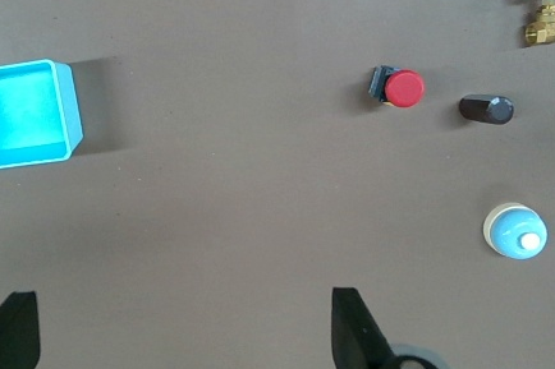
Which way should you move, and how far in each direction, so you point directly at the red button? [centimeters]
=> Right by 19.6 centimeters, up by 6.1 centimeters
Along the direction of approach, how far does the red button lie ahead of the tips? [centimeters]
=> 34.3 centimeters
